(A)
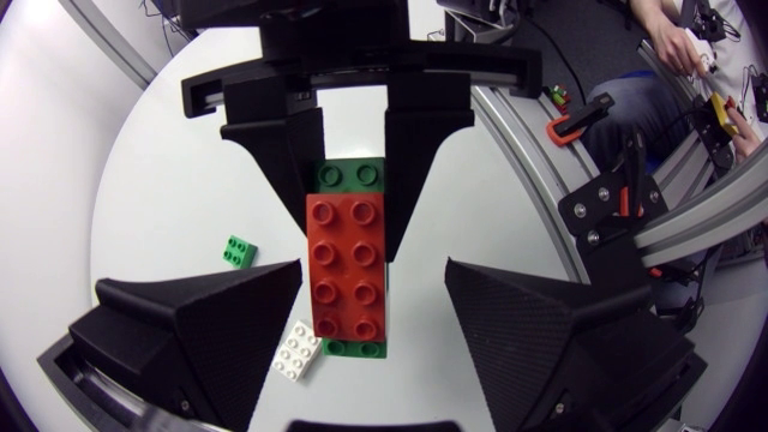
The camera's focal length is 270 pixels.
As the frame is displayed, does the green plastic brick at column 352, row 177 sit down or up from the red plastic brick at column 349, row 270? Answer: Up
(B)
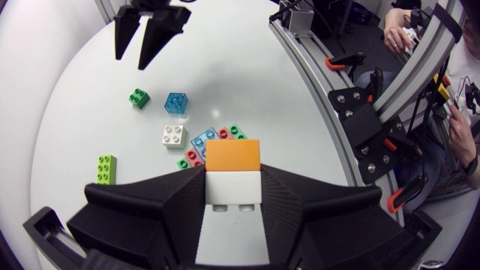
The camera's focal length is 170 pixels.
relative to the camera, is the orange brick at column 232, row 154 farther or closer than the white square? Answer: Closer
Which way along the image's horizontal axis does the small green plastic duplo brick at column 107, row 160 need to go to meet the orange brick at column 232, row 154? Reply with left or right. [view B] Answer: Right
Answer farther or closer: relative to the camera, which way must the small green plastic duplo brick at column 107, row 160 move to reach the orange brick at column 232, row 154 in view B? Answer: Closer
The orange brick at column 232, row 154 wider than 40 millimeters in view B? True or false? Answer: False
